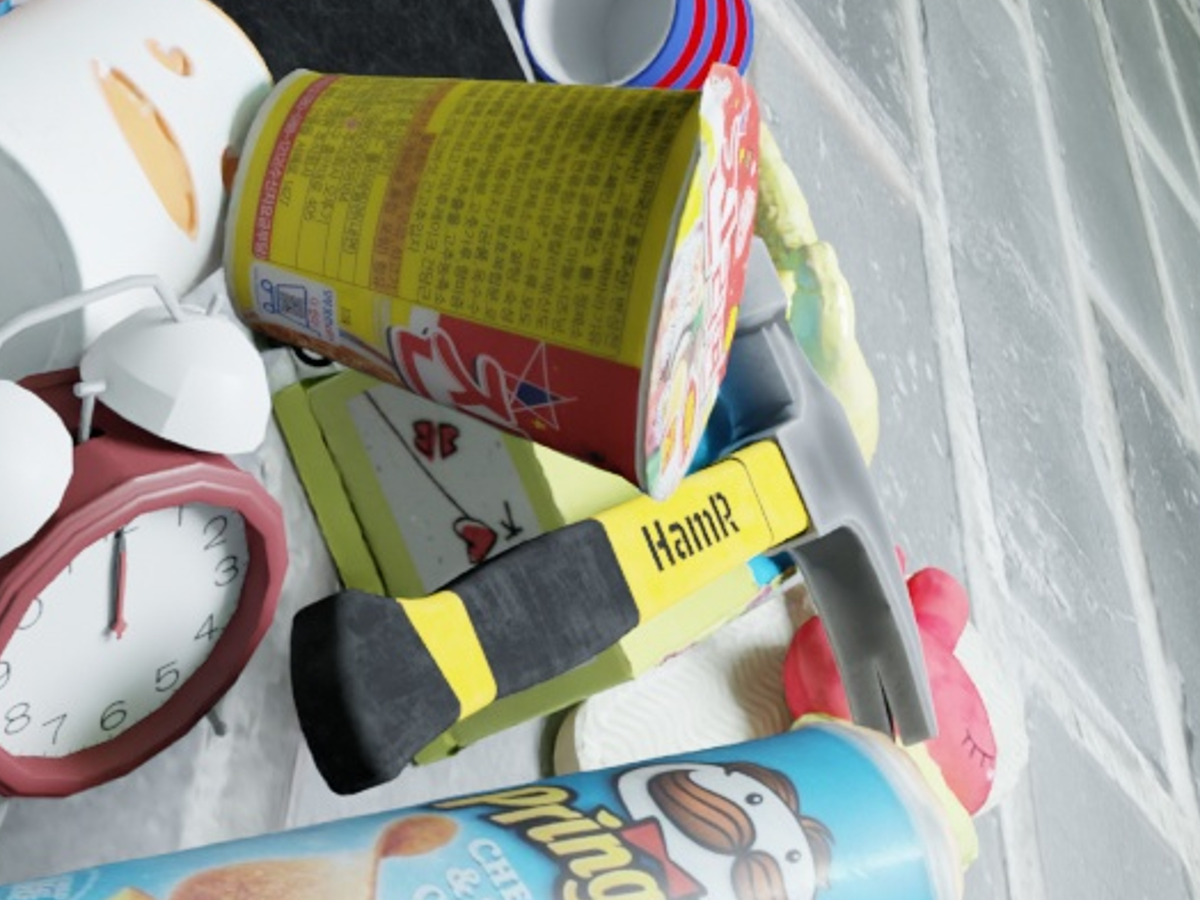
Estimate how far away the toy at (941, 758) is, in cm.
71.8
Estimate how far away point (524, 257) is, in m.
0.461
